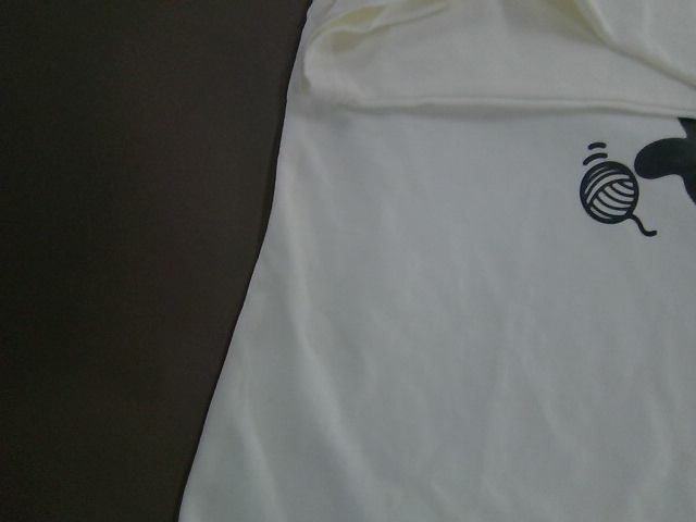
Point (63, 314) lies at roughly 20.8 cm from the camera.
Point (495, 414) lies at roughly 23.3 cm from the camera.
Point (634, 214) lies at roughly 24.9 cm from the camera.
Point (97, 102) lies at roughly 21.5 cm from the camera.
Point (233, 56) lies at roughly 22.5 cm from the camera.
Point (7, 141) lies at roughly 20.8 cm from the camera.
